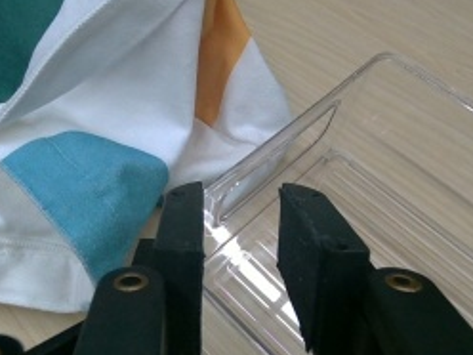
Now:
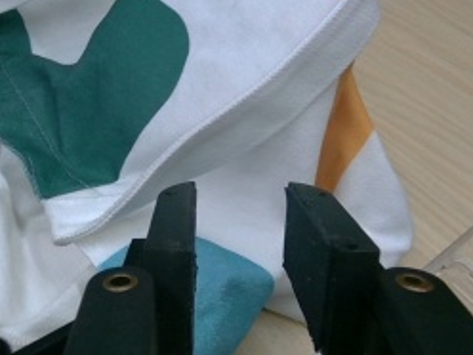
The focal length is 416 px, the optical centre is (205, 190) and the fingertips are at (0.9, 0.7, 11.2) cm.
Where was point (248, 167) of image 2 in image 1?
[136, 71]
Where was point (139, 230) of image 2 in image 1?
[40, 133]
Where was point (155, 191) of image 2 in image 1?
[48, 95]
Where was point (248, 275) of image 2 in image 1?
[143, 162]
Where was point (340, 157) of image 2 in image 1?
[225, 64]
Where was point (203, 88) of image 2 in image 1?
out of view
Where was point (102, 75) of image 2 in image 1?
out of view
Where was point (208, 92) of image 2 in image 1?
[92, 3]
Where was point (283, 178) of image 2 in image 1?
[169, 78]
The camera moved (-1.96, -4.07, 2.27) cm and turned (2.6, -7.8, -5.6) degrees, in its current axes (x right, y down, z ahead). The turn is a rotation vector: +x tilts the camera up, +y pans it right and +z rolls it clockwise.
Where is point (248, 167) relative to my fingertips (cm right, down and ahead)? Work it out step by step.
Match in image 1: (136, 71)
Lens distortion: small
Corrected for the turn = (136, 71) rotated by (-2.6, 7.8, 5.6) degrees = (204, 89)
Disparity in y = 89 - 167 = -78 px
Pixels from centre = 89 - 190 = -101 px
Depth = (focal length * move down - pixels from centre * move ahead) / disparity = (416 * (-4.07) - (-101) * 2.27) / (-78) = (-1693.12 - (-229.27)) / (-78) = -1463.85 / (-78) = 18.8 cm
Right of the camera = (x - centre x) * depth / focal length = (248 - 205) * 18.8 / 416 = 1.9 cm
Down from the camera = (y - centre y) * depth / focal length = (167 - 190) * 18.8 / 416 = -1.0 cm
Offset = (right, down, depth) - fingertips = (1.9, -1.0, 18.8) - (0.9, 0.7, 11.2) = (1.0, -1.7, 7.6) cm
Is that point where the fingertips would close? no
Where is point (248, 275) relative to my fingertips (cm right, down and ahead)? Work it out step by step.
Match in image 1: (143, 162)
Lens distortion: small
Corrected for the turn = (143, 162) rotated by (-2.6, 7.8, 5.6) degrees = (202, 178)
Disparity in y = 178 - 275 = -97 px
Pixels from centre = 178 - 190 = -12 px
Depth = (focal length * move down - pixels from centre * move ahead) / disparity = (416 * (-4.07) - (-12) * 2.27) / (-97) = (-1693.12 - (-27.24)) / (-97) = -1665.88 / (-97) = 17.2 cm
Right of the camera = (x - centre x) * depth / focal length = (248 - 205) * 17.2 / 416 = 1.8 cm
Down from the camera = (y - centre y) * depth / focal length = (275 - 190) * 17.2 / 416 = 3.5 cm
Offset = (right, down, depth) - fingertips = (1.8, 3.5, 17.2) - (0.9, 0.7, 11.2) = (0.9, 2.8, 6.0) cm
Is that point where the fingertips would close? no
